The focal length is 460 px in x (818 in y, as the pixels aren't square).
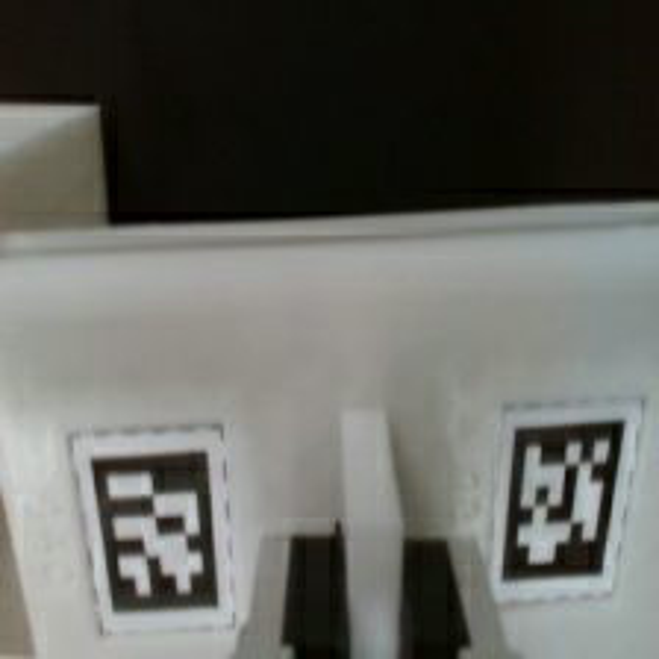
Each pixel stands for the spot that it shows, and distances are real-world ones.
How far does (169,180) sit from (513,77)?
0.10 m

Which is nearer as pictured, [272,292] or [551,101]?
[272,292]

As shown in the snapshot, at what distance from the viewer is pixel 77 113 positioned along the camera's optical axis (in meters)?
0.12

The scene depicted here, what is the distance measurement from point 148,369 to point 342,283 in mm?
43

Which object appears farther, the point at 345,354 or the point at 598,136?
the point at 598,136

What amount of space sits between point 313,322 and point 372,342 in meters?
0.01

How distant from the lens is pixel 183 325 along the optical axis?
0.326 feet

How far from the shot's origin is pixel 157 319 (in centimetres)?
9.9

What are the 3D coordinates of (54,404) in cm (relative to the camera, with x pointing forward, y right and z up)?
(10.2, -6.1, -1.0)

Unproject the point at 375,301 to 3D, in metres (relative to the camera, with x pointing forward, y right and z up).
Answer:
(0.100, 0.009, 0.003)

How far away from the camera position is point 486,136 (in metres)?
0.13

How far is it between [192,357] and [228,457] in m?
0.02

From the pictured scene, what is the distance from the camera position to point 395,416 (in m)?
0.11

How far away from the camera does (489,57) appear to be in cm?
12.6

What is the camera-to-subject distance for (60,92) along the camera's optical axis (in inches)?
4.81

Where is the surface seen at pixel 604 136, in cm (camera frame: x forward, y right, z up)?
(13.2, 7.6, 3.0)

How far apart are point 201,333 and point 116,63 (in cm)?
5.3

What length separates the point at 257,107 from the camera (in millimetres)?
125

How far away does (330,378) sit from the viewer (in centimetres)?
10.3
